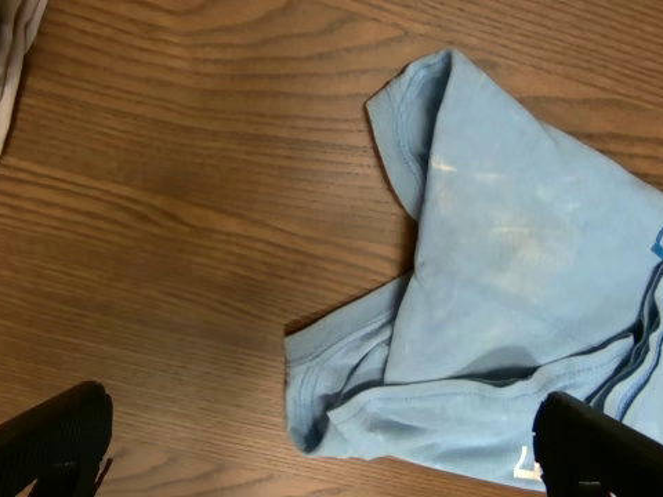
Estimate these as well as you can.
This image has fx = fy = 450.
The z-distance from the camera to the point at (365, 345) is 27.0 cm.
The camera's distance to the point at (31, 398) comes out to 26.9 cm.
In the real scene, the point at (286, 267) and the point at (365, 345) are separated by 6.7 cm, point to point.
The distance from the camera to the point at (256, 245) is 26.2 cm.
